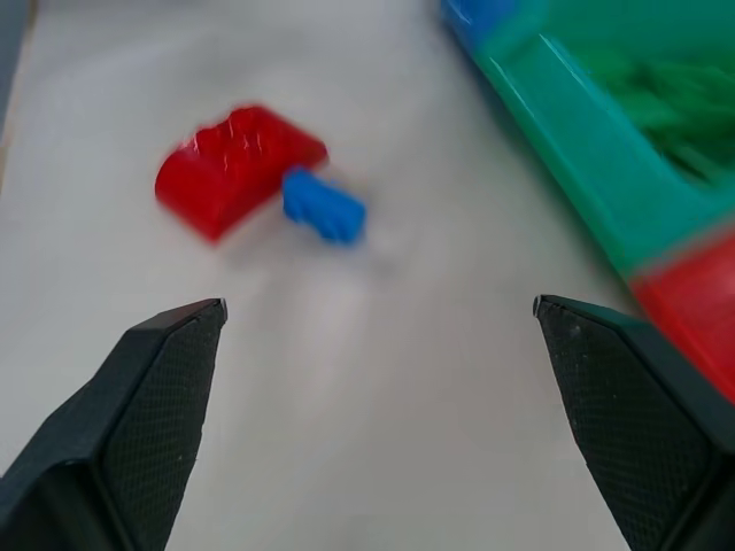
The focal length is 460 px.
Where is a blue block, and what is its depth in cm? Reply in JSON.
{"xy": [315, 203], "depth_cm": 16.6}
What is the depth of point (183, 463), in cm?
7.6
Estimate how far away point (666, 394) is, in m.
0.062
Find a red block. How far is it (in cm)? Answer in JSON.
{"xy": [231, 167], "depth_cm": 16.2}
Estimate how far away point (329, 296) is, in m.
0.167
